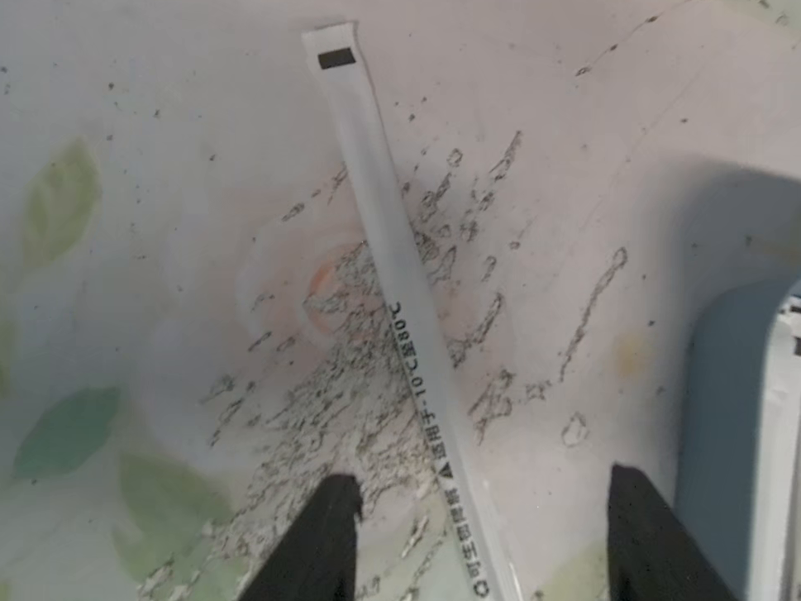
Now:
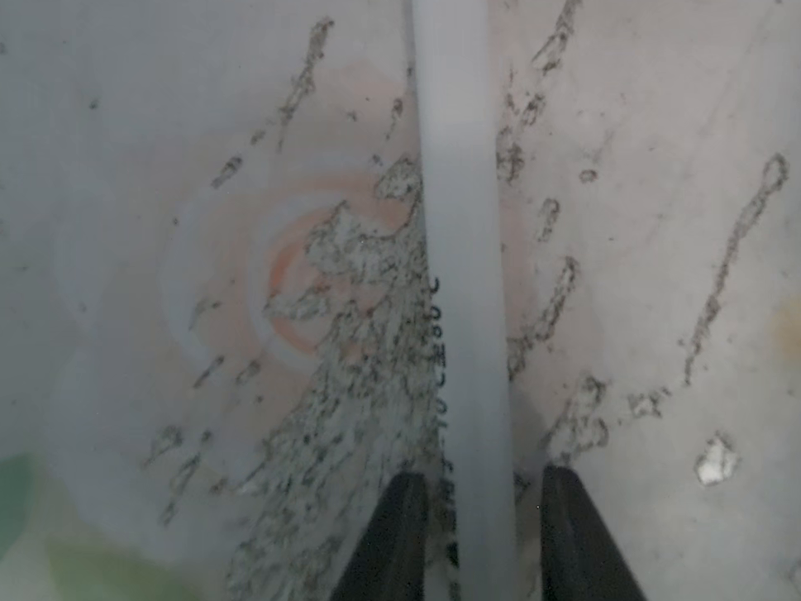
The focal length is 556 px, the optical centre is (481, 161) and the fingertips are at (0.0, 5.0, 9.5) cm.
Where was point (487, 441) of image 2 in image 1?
[445, 403]
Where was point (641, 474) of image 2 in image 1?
[529, 435]
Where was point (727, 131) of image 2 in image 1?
[595, 230]
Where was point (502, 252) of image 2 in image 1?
[458, 285]
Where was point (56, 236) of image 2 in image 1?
[170, 238]
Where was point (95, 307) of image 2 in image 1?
[188, 289]
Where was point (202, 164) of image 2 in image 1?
[278, 205]
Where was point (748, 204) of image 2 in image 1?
[604, 274]
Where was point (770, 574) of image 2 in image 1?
[601, 509]
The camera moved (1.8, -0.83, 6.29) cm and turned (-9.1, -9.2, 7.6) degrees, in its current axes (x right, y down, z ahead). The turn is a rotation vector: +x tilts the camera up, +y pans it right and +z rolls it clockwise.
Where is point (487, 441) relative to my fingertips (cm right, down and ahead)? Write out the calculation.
Match in image 1: (445, 403)
Lens distortion: small
Corrected for the turn = (445, 403) rotated by (9.1, 9.2, -7.6) degrees = (559, 302)
Shift in y = 302 - 441 = -139 px
Pixels from centre = 302 - 161 = 141 px
Depth = (focal length × move down - pixels from centre × move ahead) / shift = (556 × (-0.83) - 141 × 6.29) / (-139) = (-461.48 - 886.89) / (-139) = -1348.37 / (-139) = 9.7 cm
Right of the camera ≈ 0.1 cm
Down from the camera ≈ 4.5 cm
Offset = (right, down, depth) - fingertips = (0.1, 4.5, 9.7) - (0.0, 5.0, 9.5) = (0.1, -0.5, 0.2) cm
Is that point where the fingertips would close? yes
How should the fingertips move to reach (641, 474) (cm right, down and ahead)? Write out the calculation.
Match in image 1: (529, 435)
Lens distortion: small
Corrected for the turn = (529, 435) rotated by (9.1, 9.2, -7.6) degrees = (645, 325)
Shift in y = 325 - 474 = -149 px
Pixels from centre = 325 - 161 = 164 px
Depth = (focal length × move down - pixels from centre × move ahead) / shift = (556 × (-0.83) - 164 × 6.29) / (-149) = (-461.48 - 1031.56) / (-149) = -1493.04 / (-149) = 10.0 cm
Right of the camera ≈ 2.9 cm
Down from the camera ≈ 5.2 cm
Offset = (right, down, depth) - fingertips = (2.9, 5.2, 10.0) - (0.0, 5.0, 9.5) = (2.9, 0.2, 0.5) cm
Is that point where the fingertips would close? maybe
